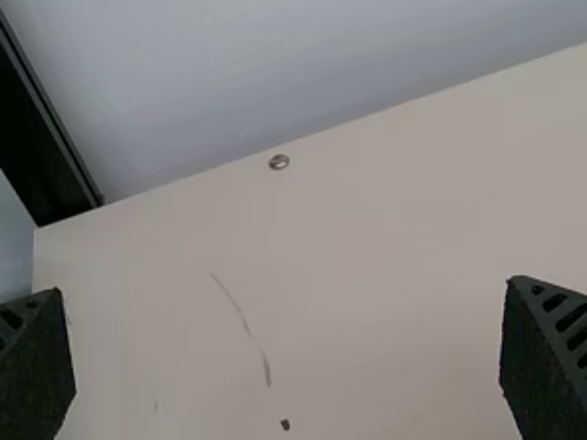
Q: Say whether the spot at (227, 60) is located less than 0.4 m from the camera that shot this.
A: no
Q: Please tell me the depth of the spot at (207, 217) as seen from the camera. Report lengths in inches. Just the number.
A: 19.4
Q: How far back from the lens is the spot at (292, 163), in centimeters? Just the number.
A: 51.5
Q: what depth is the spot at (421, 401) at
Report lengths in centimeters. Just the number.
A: 35.3
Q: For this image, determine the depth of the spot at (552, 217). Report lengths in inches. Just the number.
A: 16.6
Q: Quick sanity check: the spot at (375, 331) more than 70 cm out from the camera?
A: no
